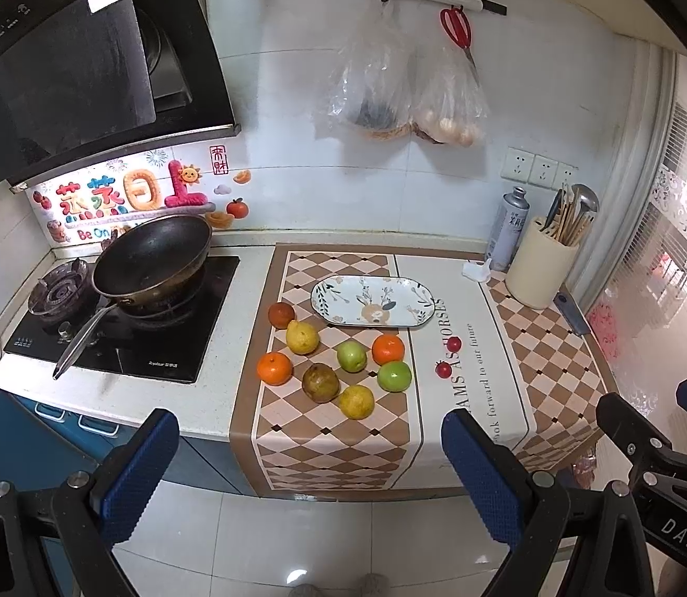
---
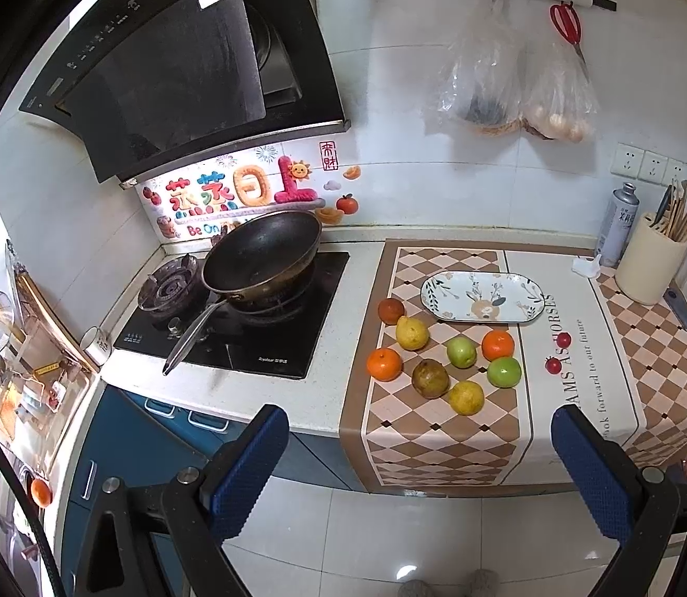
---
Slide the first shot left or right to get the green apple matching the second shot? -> right
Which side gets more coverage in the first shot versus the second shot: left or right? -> right
